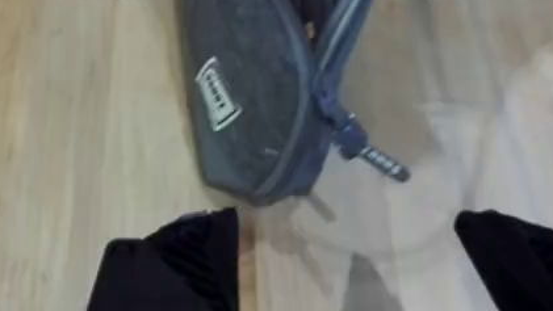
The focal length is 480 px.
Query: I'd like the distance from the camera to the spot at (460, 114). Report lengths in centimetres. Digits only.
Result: 37.0
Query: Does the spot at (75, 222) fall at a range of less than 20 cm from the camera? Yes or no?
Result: no
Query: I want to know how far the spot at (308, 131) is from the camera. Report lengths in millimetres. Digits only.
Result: 238
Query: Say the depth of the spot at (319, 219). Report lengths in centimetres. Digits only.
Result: 30.1
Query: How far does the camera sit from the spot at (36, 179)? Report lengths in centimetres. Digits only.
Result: 26.2
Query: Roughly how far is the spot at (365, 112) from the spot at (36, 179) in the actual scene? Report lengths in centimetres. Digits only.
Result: 22.0
